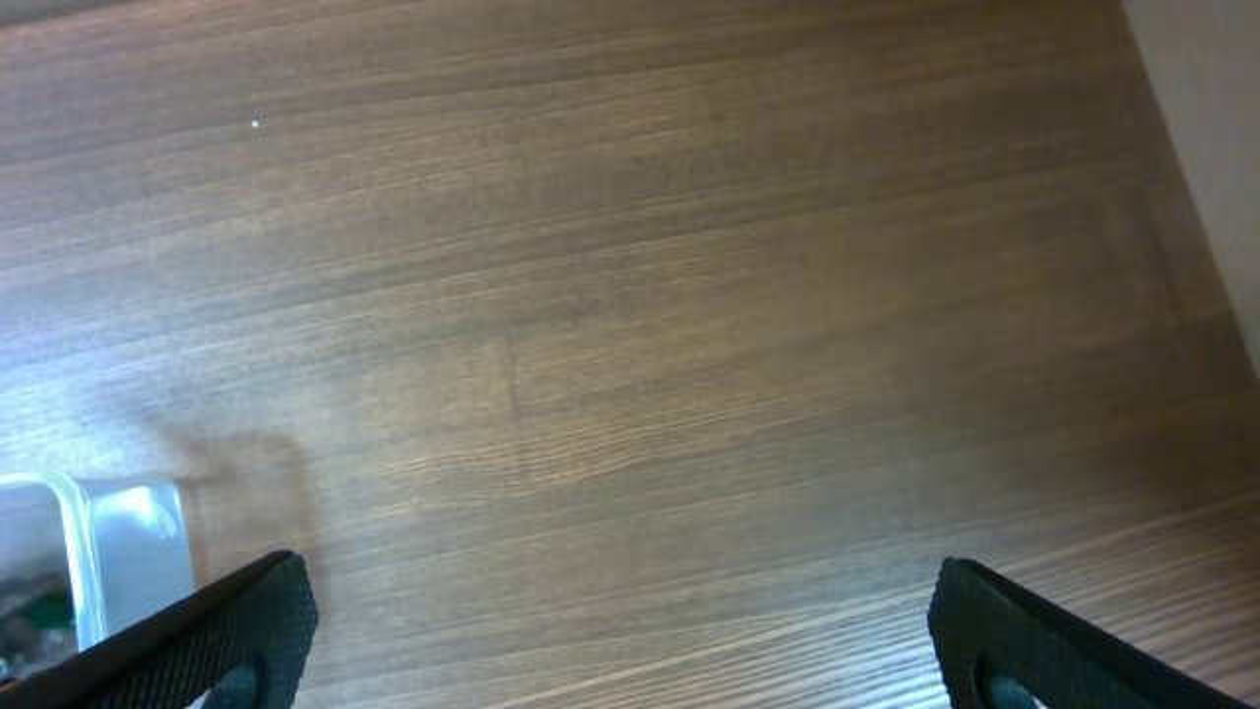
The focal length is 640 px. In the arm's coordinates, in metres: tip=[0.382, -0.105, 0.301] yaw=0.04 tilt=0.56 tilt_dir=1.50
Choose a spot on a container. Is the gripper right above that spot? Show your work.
Container: pixel (93, 534)
Where the gripper would land: (591, 472)
Error right in the picture ≈ -0.242 m
Error up in the picture ≈ -0.027 m
Picture right, in the arm's axes = (cos(yaw), sin(yaw)) = (cos(0.04), sin(0.04)) = (0.999, 0.040)
Picture up, in the arm's axes = (-sin(yaw), cos(yaw)) = (-0.040, 0.999)
Move = error right × picture right + error up × picture up = -0.242 × (0.999, 0.040) + (-0.027) × (-0.040, 0.999) = (-0.241, -0.037) m
New position = tip + move = (0.382, -0.105) + (-0.241, -0.037) = (0.141, -0.142) m
Length of the move = √((-0.241)² + (-0.037)²) = 0.244 m
Lined up (within 0.02 m)? 0.244 ≥ 0.02, so no
